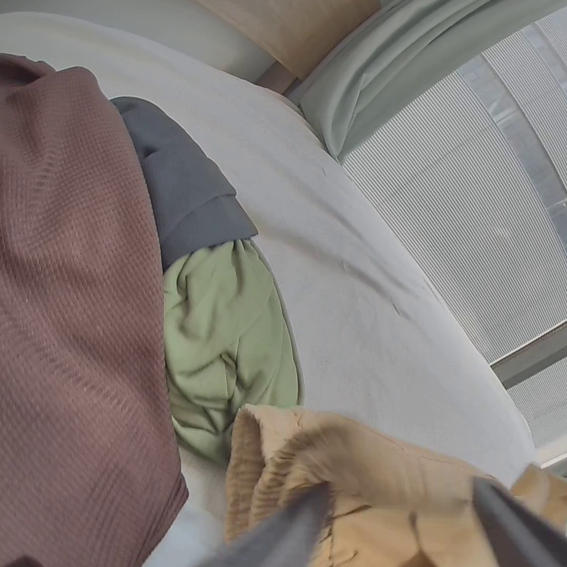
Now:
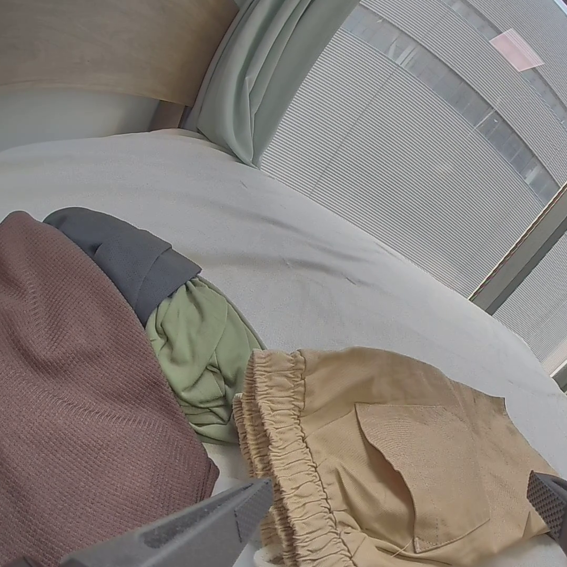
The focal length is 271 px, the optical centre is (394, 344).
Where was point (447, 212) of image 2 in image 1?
[499, 277]
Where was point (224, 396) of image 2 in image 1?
[229, 399]
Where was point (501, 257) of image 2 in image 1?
[532, 337]
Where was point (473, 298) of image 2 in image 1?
[494, 367]
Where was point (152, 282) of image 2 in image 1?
[198, 221]
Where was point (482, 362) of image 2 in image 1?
[489, 438]
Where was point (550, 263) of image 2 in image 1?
out of view
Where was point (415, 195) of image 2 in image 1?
[475, 250]
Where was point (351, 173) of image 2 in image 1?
[424, 206]
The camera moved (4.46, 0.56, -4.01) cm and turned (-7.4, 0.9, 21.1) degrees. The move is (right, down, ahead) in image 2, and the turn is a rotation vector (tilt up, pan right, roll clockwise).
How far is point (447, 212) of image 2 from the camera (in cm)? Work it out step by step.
Same point in image 1: (499, 277)
Lens distortion: too large to triangulate
Depth ≈ 116.6 cm
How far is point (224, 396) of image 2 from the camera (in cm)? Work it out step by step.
Same point in image 1: (229, 399)
Lens distortion: too large to triangulate
Depth ≈ 16.8 cm
